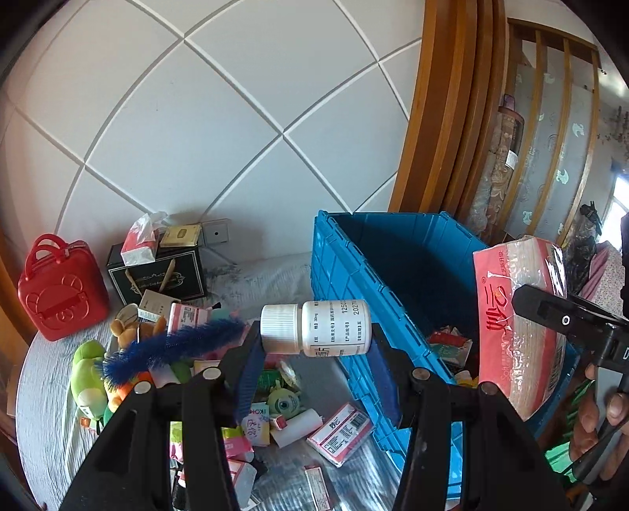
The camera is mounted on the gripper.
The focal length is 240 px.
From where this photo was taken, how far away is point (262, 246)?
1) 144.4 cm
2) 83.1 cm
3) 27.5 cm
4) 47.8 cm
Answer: 2) 83.1 cm
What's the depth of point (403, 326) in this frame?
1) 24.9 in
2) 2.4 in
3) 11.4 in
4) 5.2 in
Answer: 3) 11.4 in
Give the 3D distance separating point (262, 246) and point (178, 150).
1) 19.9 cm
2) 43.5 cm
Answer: 2) 43.5 cm
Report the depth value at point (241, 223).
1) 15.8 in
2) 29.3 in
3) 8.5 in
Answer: 2) 29.3 in
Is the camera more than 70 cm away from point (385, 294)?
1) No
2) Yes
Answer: 1) No
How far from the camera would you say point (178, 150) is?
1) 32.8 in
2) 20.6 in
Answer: 2) 20.6 in
